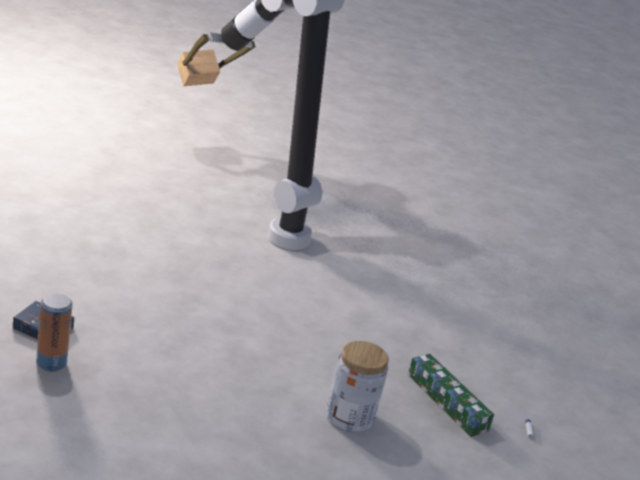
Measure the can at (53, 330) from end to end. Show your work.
True span ≈ 14.0 cm
Edges: (50, 371), (57, 293)
Span in pixels = √((57 - 50)² + (371 - 293)²) = 78 px
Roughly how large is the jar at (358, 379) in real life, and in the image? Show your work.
True span ≈ 15.8 cm
Edges: (346, 430), (368, 342)
Span in pixels = √((368 - 346)² + (430 - 342)²) = 91 px
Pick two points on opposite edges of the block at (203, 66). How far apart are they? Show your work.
True span ≈ 9.2 cm
Edges: (178, 69), (218, 65)
Span in pixels = √((218 - 178)² + (69 - 65)²) = 40 px
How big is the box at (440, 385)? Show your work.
True span ≈ 19.7 cm
Edges: (413, 358), (488, 431)
Span in pixels = √((488 - 413)² + (431 - 358)²) = 105 px
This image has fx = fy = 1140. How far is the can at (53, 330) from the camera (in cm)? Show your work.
Distance from the camera = focal length · true span / span in pixels = 1140 · 14.0 / 78 = 204.6 cm
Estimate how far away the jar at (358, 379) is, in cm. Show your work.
Distance from the camera = focal length · true span / span in pixels = 1140 · 15.8 / 91 = 197.9 cm
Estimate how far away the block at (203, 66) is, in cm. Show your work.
Distance from the camera = focal length · true span / span in pixels = 1140 · 9.2 / 40 = 262.2 cm
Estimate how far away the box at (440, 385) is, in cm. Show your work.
Distance from the camera = focal length · true span / span in pixels = 1140 · 19.7 / 105 = 213.9 cm
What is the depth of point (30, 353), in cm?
200.7
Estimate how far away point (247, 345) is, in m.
2.150
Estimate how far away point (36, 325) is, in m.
2.037
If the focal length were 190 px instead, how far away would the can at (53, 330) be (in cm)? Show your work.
Distance from the camera = focal length · true span / span in pixels = 190 · 14.0 / 78 = 34.1 cm
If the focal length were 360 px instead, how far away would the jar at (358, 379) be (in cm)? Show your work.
Distance from the camera = focal length · true span / span in pixels = 360 · 15.8 / 91 = 62.5 cm
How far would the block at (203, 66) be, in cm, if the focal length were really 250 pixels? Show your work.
Distance from the camera = focal length · true span / span in pixels = 250 · 9.2 / 40 = 57.5 cm
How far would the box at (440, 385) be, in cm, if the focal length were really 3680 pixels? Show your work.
Distance from the camera = focal length · true span / span in pixels = 3680 · 19.7 / 105 = 690.4 cm
